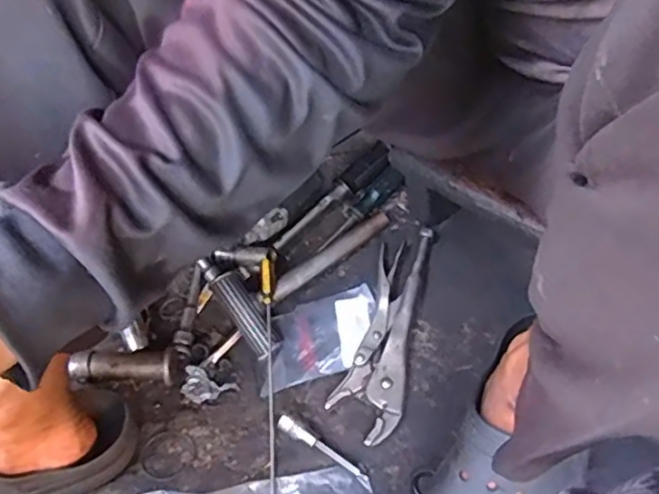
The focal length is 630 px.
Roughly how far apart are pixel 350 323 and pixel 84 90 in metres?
0.368

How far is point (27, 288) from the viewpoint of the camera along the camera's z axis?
227 millimetres

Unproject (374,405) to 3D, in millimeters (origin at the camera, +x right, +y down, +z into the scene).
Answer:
(43, 151, 601)

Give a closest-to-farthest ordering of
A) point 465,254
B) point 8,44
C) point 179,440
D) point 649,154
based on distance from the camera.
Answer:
1. point 649,154
2. point 8,44
3. point 179,440
4. point 465,254

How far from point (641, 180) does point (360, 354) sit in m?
0.476

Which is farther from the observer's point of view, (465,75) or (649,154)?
(465,75)

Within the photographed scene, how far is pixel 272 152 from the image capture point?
30.0 cm

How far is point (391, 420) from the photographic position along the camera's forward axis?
1.914 ft

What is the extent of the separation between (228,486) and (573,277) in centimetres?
42.3

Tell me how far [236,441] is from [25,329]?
404 mm

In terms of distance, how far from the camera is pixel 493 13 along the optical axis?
42.0cm

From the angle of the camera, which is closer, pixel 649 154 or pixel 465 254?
pixel 649 154

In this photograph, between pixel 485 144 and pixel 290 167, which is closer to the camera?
pixel 290 167

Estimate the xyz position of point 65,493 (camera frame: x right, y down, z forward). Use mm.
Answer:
(-234, 219, 560)

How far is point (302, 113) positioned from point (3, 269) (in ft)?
0.486

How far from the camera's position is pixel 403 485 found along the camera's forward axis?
0.557 meters

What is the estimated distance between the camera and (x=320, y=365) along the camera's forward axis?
2.071 ft

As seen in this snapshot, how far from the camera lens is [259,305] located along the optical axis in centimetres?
66.0

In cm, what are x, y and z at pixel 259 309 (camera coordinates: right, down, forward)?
(-7.3, 6.6, 65.9)

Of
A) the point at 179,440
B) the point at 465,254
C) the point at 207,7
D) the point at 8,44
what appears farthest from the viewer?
the point at 465,254

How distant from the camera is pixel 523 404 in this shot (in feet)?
1.353

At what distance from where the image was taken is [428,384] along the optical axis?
614 millimetres

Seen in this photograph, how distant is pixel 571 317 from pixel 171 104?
0.617 feet
